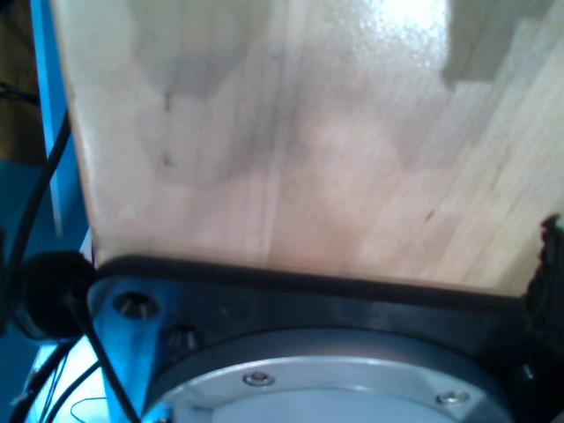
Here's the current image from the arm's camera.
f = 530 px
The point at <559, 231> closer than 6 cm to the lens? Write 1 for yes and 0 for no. 0
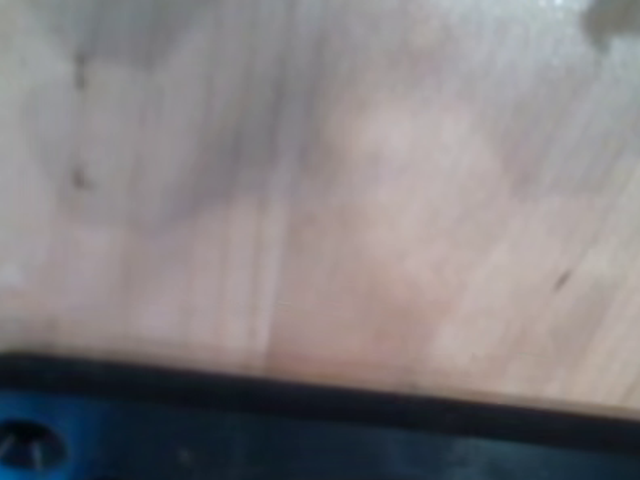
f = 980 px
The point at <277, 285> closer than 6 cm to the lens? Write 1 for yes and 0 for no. 0
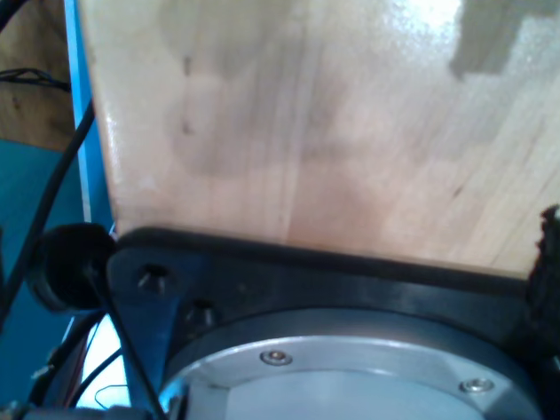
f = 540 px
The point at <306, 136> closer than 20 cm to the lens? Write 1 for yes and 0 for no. 1
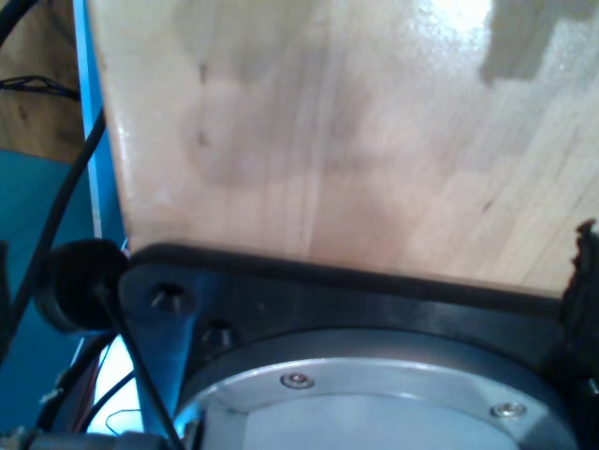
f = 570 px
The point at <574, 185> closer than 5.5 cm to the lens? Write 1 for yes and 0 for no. 0
